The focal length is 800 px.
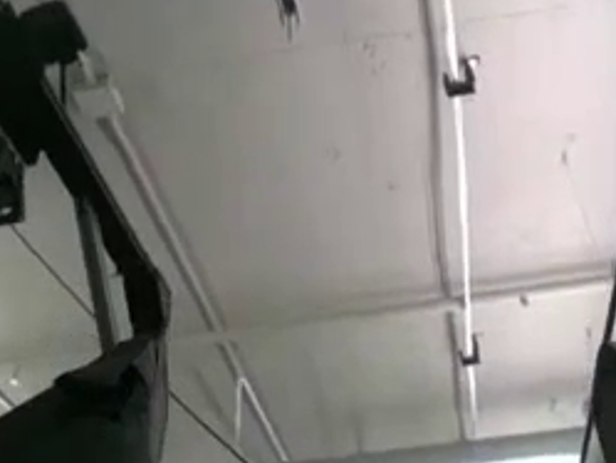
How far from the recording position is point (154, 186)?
9.162 ft

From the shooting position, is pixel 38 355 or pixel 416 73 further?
pixel 38 355

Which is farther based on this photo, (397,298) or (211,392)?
(211,392)

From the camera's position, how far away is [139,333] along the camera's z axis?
107.6 centimetres

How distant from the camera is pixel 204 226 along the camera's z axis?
2962 mm

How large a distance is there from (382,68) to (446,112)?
0.28 metres

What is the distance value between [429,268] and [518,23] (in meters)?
1.12

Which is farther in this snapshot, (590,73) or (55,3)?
(590,73)

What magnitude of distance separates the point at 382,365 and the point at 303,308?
0.54 metres

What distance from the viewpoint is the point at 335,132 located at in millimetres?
2628

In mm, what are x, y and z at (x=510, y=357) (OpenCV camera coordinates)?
(905, 564, 3589)

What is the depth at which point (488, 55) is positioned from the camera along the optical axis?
2413 mm

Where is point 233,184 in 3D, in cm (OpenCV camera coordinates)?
(-25.8, -16.2, 279.9)

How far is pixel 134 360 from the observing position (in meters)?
0.09

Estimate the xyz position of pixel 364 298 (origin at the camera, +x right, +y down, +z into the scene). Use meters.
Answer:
(0.231, 0.272, 3.277)

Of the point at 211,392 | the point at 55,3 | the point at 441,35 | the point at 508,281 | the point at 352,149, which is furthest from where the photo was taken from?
the point at 211,392

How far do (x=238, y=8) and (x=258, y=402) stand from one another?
2104 millimetres

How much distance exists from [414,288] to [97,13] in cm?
163.4

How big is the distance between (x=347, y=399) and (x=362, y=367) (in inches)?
10.30

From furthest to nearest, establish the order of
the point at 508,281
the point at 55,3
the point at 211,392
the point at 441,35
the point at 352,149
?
1. the point at 211,392
2. the point at 508,281
3. the point at 352,149
4. the point at 441,35
5. the point at 55,3

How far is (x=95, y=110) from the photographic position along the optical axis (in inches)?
99.81

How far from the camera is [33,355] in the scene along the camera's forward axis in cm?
334.8

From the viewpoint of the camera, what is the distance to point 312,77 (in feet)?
8.08
